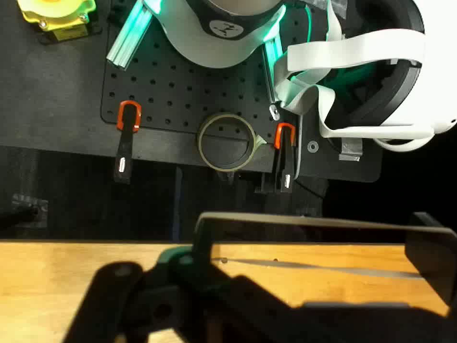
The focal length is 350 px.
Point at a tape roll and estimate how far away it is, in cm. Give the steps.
Location: (232, 166)
Opposite edges: (205, 162), (246, 121)
Size in pixels = sqrt((246 - 205)**2 + (162 - 121)**2) = 58 px
Physical size ~ 8.4 cm
Distance = focal length * physical size / size in pixels = 350 * 8.4 / 58 = 50.7 cm
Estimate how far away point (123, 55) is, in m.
0.47
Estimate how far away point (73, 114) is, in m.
0.47
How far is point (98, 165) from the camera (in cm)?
136.3
